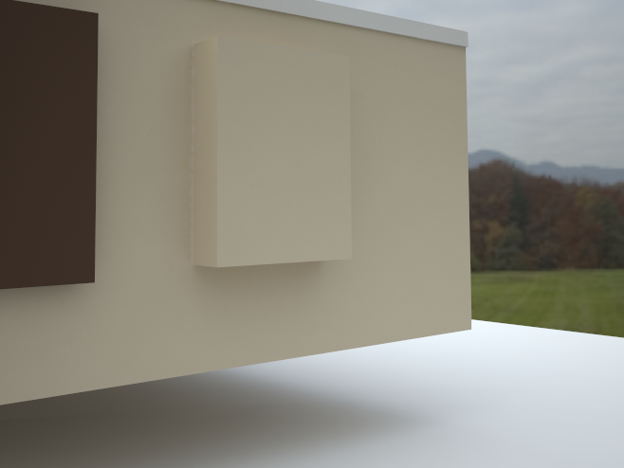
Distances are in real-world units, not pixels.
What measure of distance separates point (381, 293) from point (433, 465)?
122 centimetres

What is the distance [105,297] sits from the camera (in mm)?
4797

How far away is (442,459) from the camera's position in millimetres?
5857

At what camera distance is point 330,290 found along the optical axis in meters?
5.85

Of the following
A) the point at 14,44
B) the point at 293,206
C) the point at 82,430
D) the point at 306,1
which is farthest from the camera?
the point at 82,430

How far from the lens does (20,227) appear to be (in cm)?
434

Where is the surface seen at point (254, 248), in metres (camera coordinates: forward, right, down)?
(5.09, -0.34, 0.08)

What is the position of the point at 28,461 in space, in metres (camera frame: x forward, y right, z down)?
(5.97, -1.92, 1.53)

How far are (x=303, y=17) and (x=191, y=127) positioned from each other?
1.21 meters

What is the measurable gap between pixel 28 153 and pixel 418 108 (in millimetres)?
3108

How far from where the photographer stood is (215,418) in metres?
7.08

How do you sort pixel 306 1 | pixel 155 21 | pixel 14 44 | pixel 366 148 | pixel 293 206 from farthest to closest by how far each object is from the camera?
1. pixel 366 148
2. pixel 306 1
3. pixel 293 206
4. pixel 155 21
5. pixel 14 44

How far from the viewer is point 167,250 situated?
503cm

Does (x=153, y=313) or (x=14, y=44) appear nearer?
(x=14, y=44)

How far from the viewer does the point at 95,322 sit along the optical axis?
4.76 meters

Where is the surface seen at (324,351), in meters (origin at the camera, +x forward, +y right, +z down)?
(5.83, 0.09, 0.79)

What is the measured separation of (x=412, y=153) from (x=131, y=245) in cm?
243

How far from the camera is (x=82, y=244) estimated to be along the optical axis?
456cm

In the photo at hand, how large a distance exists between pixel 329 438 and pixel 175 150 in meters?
2.61

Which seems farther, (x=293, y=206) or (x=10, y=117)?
(x=293, y=206)

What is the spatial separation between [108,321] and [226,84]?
1506 mm

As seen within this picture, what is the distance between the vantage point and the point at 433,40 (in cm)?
647

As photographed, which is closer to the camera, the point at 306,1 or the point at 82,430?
the point at 306,1
